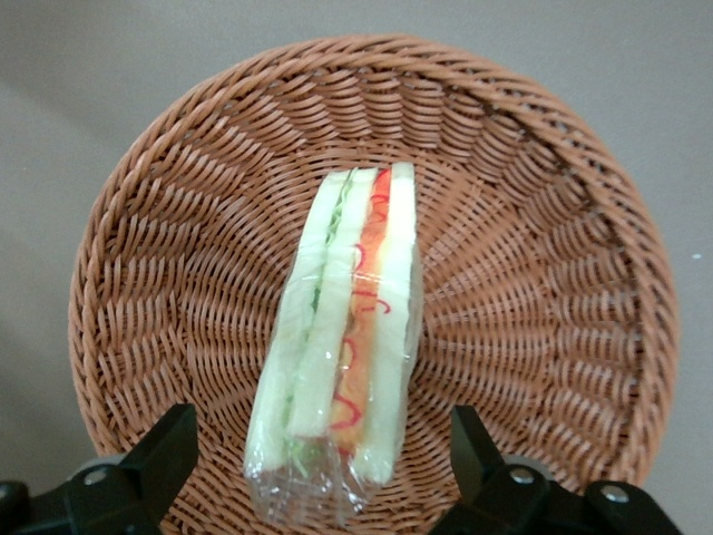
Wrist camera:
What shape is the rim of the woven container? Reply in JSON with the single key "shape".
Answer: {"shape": "round"}
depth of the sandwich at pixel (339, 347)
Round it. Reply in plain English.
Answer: Looks like 15 centimetres.
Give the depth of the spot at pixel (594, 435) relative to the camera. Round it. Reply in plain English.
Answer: It's 21 centimetres away.
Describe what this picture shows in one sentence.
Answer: A plastic-wrapped sandwich with white bread and an orange-red filling lies in a round brown wicker basket on a grey surface, with two black gripper fingers at the bottom edge.
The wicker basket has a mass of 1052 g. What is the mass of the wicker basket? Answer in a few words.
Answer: 1052 g
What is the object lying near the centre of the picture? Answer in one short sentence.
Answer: It is a sandwich in clear plastic wrap.
